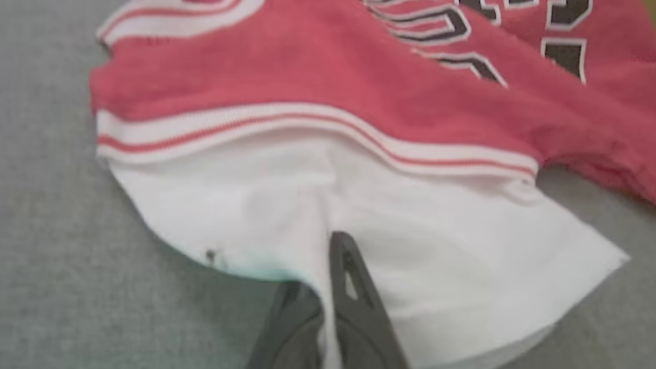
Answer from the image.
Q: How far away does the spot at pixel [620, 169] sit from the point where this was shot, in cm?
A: About 18.4 cm
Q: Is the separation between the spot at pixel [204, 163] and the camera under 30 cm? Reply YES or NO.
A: YES
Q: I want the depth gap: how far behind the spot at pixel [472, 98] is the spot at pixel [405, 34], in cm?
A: About 4.5 cm
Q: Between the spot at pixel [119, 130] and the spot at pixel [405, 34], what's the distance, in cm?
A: About 15.3 cm
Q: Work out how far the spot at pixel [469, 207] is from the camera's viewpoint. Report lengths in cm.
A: About 14.1 cm
